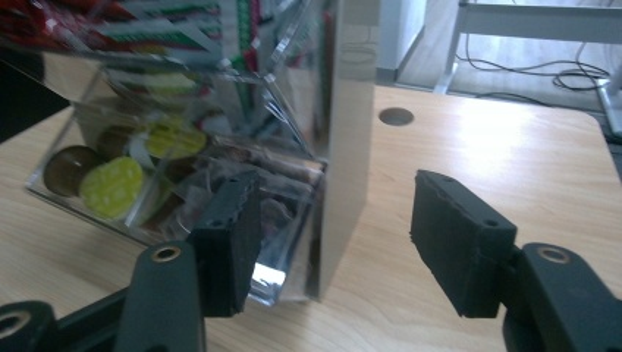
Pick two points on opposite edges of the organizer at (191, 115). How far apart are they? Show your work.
Actual size ≈ 29.1 cm
Edge pixels: (47, 152), (367, 152)
Size in the image = 367 - 47 = 320 px
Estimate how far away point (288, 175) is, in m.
0.238
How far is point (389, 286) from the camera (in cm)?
27.1
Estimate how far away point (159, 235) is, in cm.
23.9
